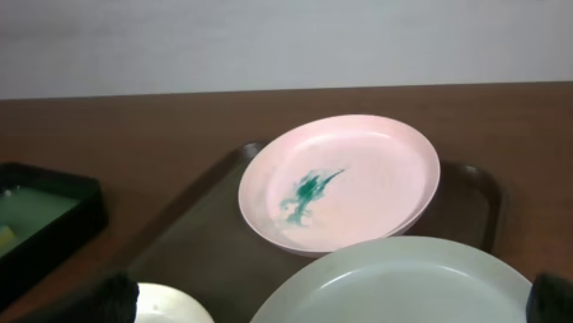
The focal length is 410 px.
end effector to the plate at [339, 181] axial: 292 millimetres
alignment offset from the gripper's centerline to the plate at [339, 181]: 9 millimetres to the right, 141 millimetres down
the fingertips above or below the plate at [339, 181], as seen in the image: below
